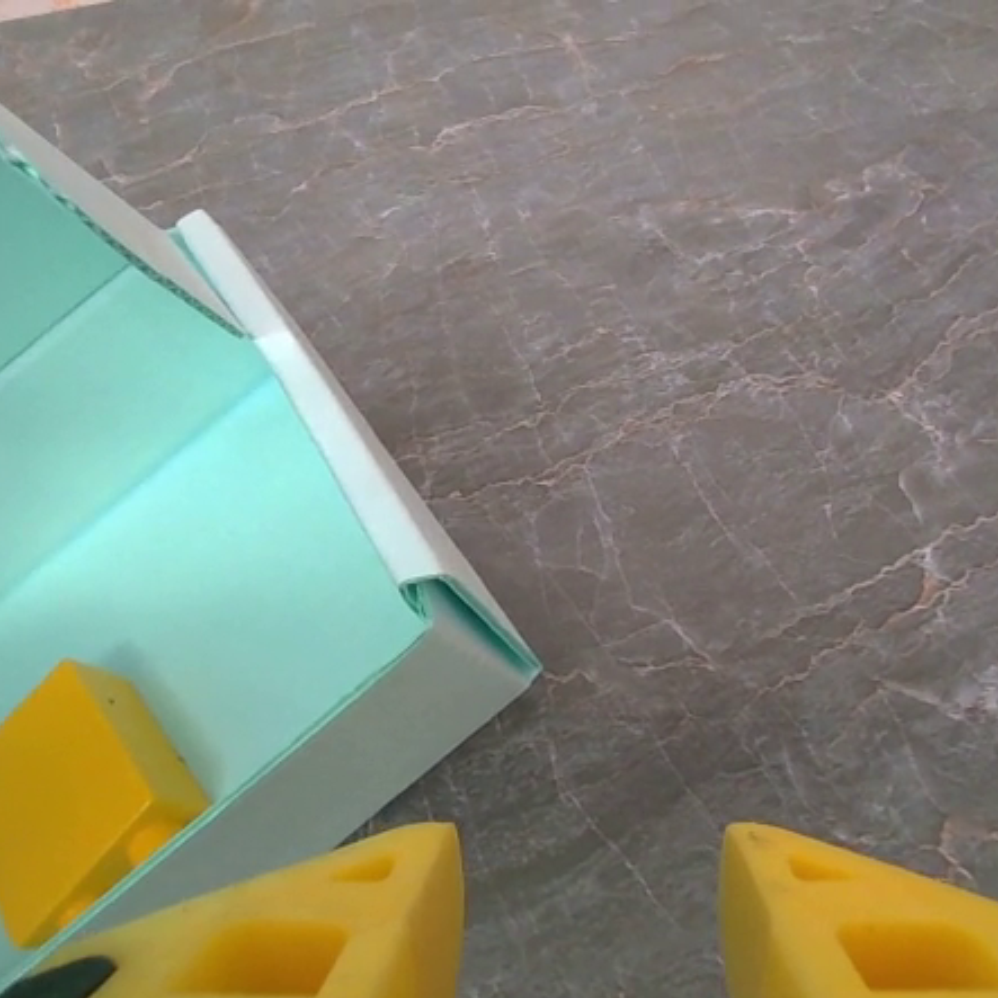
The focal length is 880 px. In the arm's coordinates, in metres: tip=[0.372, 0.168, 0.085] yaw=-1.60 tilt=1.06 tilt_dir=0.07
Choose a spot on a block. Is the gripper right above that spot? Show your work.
Block: at (70, 794)
Spot straight below the gripper: (662, 963)
Gap right in the picture: about -0.097 m
Gap up in the picture: about 0.024 m
Picture right, in the arm's axes = (cos(yaw), sin(yaw)) = (cos(-1.60), sin(-1.60)) = (-0.029, -1.000)
Picture up, in the arm's axes = (-sin(yaw), cos(yaw)) = (1.000, -0.029)
Move = gap right * picture right + gap up * picture up = -0.097 * (-0.029, -1.000) + 0.024 * (1.000, -0.029) = (0.027, 0.096) m
Target = tip + move = (0.372, 0.168) + (0.027, 0.096) = (0.399, 0.264) m
Length of the move = sqrt(0.027^2 + 0.096^2) = 0.100 m
Lined up (within 0.02 m)? 0.100 >= 0.02, so no
